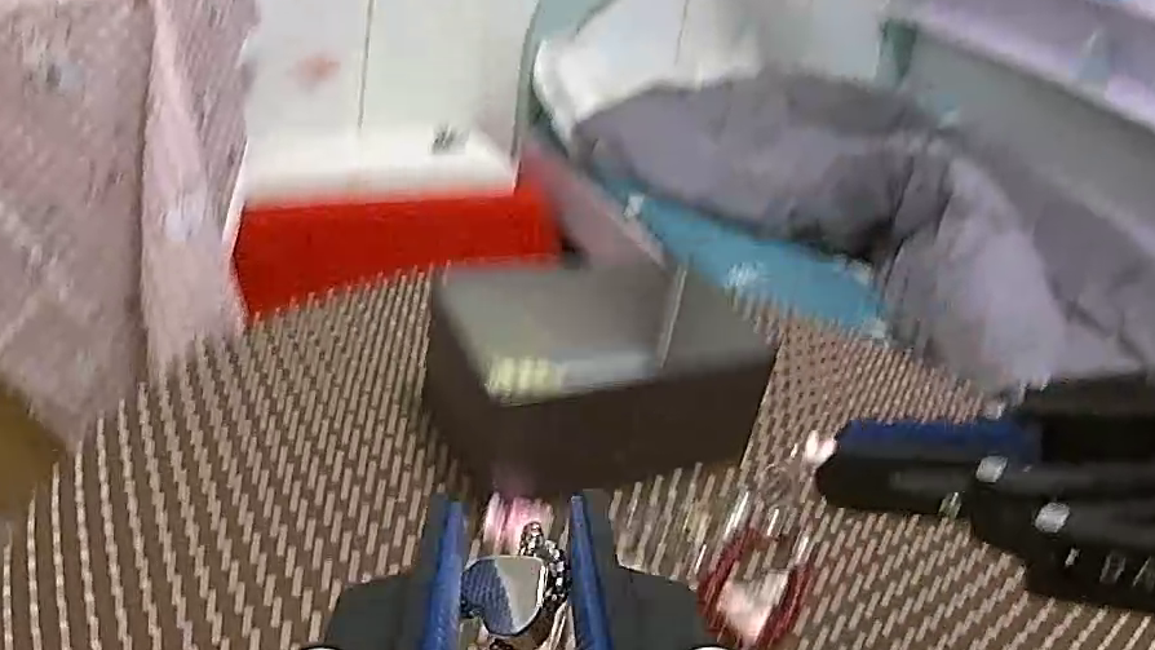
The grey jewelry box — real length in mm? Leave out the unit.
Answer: 161
